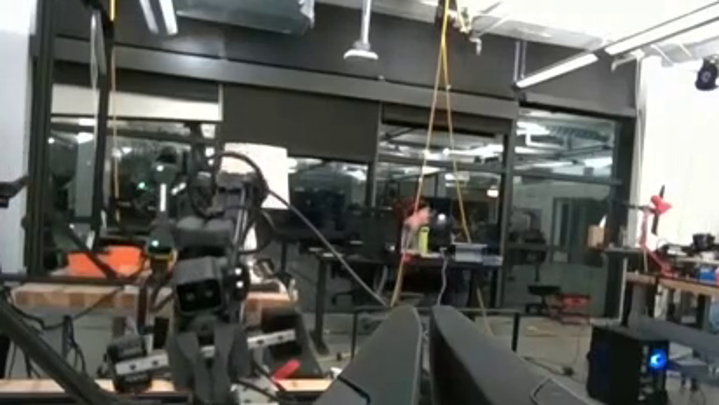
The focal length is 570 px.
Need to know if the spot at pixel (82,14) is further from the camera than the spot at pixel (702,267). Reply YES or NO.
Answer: YES
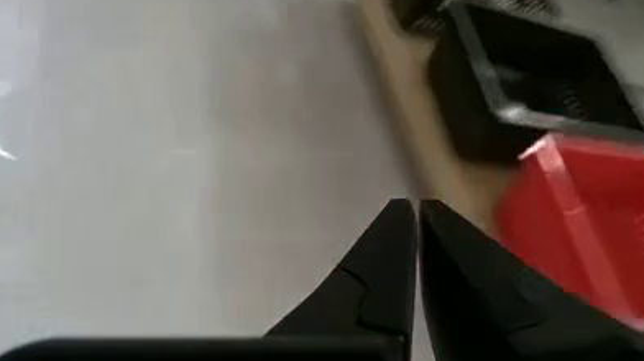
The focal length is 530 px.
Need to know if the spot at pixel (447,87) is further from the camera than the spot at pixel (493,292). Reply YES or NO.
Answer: YES
